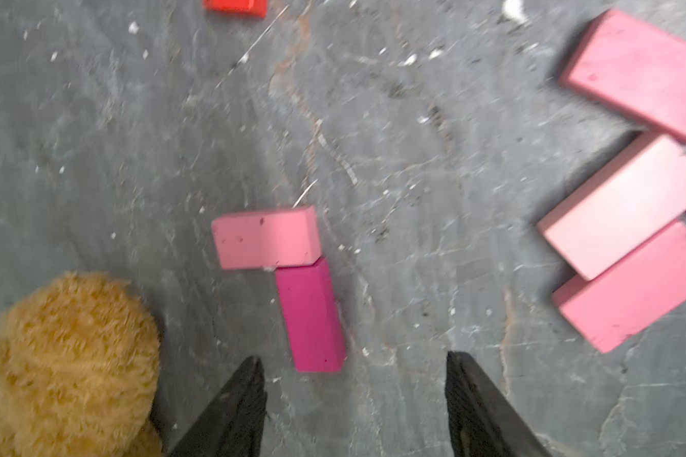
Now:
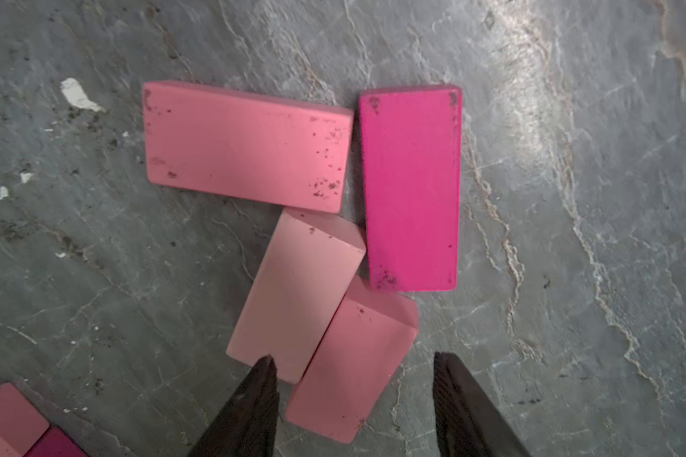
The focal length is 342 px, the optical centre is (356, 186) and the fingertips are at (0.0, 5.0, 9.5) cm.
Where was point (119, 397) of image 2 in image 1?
[392, 252]
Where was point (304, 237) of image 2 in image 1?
[673, 158]
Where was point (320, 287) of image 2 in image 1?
[659, 204]
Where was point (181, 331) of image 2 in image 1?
[481, 212]
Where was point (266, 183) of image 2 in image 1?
[665, 107]
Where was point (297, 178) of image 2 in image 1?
out of view
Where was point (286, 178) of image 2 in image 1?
[684, 108]
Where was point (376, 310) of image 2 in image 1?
out of view
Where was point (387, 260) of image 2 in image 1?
out of view
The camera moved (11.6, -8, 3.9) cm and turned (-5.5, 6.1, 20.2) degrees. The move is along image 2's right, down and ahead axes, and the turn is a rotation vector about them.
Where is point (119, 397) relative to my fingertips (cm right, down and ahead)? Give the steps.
Match in image 1: (392, 252)
Lens distortion: small
With the camera's turn undone = (392, 252) rotated by (5.5, -6.1, -20.2) degrees = (370, 209)
Parallax in x = 370 - 119 = 251 px
Pixels from centre = 370 - 356 = 14 px
Depth = (focal length * move right - pixels from centre * move ahead) / parallax = (342 * 11.6 - 14 * 3.9) / 251 = (3967.2 - 54.6) / 251 = 3912.6 / 251 = 15.6 cm
Right of the camera: about -10.8 cm
Down from the camera: about 9.1 cm
Offset = (right, down, depth) - fingertips = (-10.8, 9.1, 15.6) - (0.0, 5.0, 9.5) = (-10.8, 4.1, 6.1) cm
Between the fingers? no
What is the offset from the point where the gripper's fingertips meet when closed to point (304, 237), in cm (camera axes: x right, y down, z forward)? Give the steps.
Match in image 1: (673, 158)
Lens distortion: small
With the camera's turn undone = (673, 158) rotated by (5.5, -6.1, -20.2) degrees = (587, 33)
Parallax in x = 587 - 304 = 283 px
Pixels from centre = 587 - 356 = 231 px
Depth = (focal length * move right - pixels from centre * move ahead) / parallax = (342 * 11.6 - 231 * 3.9) / 283 = (3967.2 - 900.9) / 283 = 3066.3 / 283 = 10.8 cm
Right of the camera = (x - centre x) * depth / focal length = (304 - 356) * 10.8 / 342 = -1.6 cm
Down from the camera = (y - centre y) * depth / focal length = (237 - 186) * 10.8 / 342 = 1.6 cm
Offset = (right, down, depth) - fingertips = (-1.6, 1.6, 10.8) - (0.0, 5.0, 9.5) = (-1.6, -3.4, 1.3) cm
Between the fingers? no
